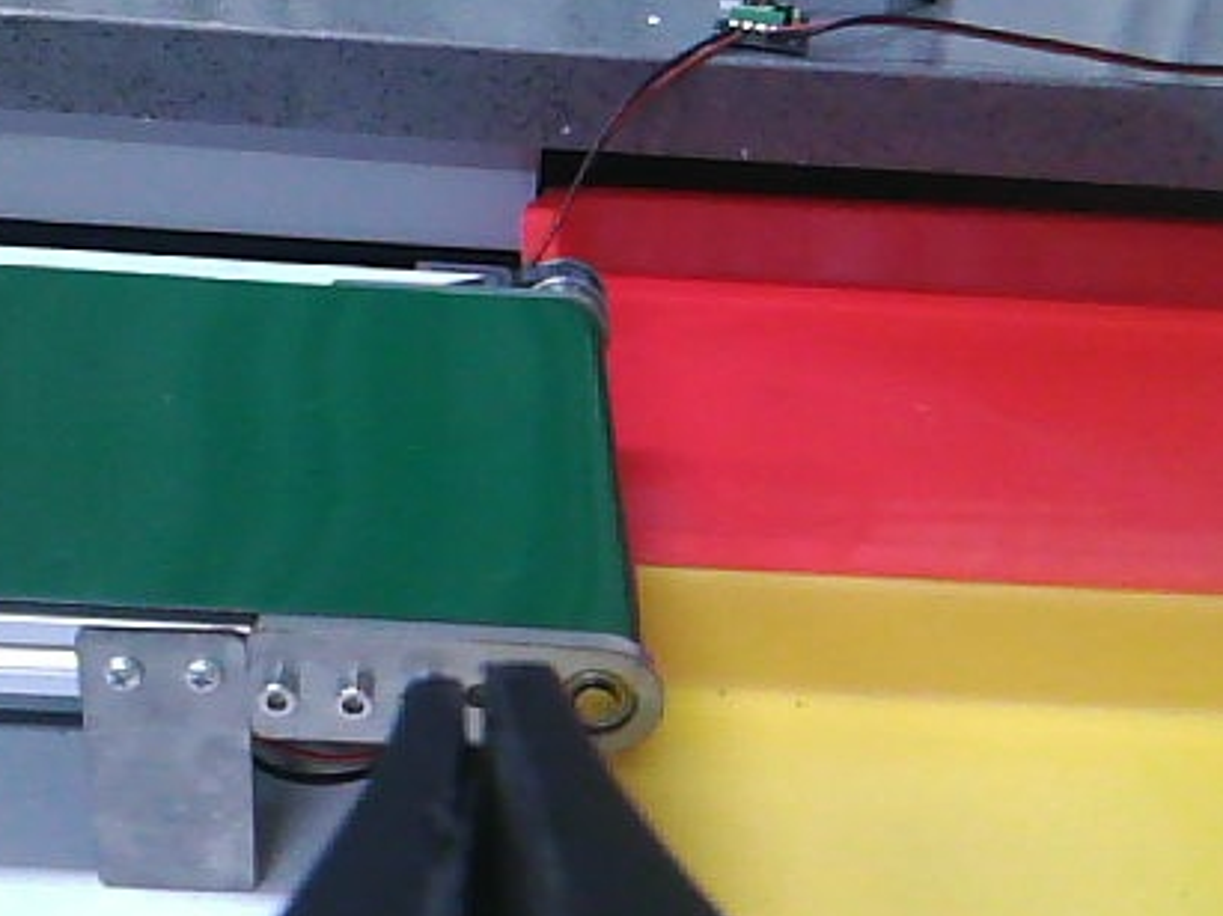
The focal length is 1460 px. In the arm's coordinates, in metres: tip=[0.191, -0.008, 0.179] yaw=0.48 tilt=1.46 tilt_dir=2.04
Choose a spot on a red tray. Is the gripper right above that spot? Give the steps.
Red tray: at (867, 391)
Spot straight below the gripper: below the picture
Gap right in the picture ≈ 0.141 m
Gap up in the picture ≈ 0.373 m
Picture right, in the arm's axes = (cos(yaw), sin(yaw)) = (cos(0.48), sin(0.48)) = (0.887, 0.462)
Picture up, in the arm's axes = (-sin(yaw), cos(yaw)) = (-0.462, 0.887)
Move = gap right × picture right + gap up × picture up = 0.141 × (0.887, 0.462) + 0.373 × (-0.462, 0.887) = (-0.047, 0.396) m
New position = tip + move = (0.191, -0.008) + (-0.047, 0.396) = (0.144, 0.388) m
Length of the move = √((-0.047)² + 0.396²) = 0.399 m
Lined up (within 0.02 m)? 0.399 ≥ 0.02, so no
